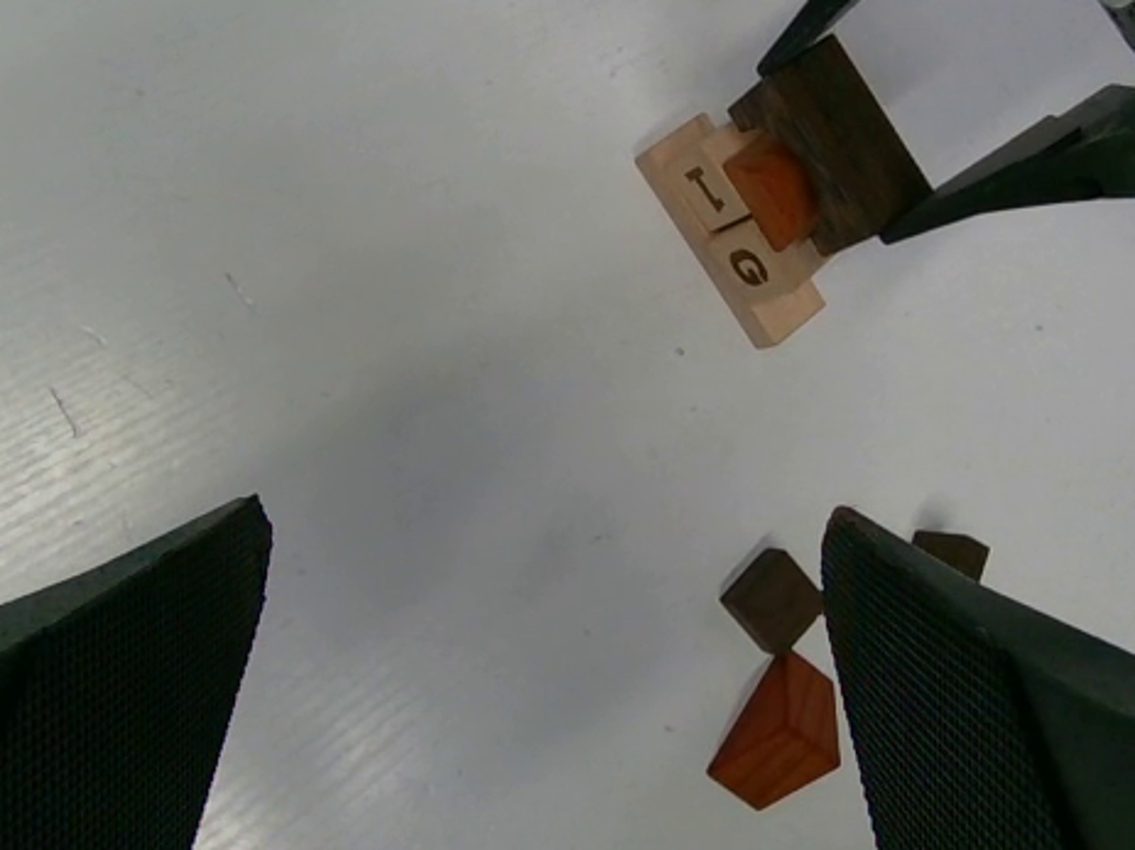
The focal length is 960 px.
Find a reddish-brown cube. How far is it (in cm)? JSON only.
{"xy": [775, 189], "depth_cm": 31.6}
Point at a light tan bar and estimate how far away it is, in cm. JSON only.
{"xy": [726, 236], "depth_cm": 35.0}
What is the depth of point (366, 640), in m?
0.32
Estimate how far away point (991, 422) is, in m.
0.42
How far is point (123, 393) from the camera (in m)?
0.30
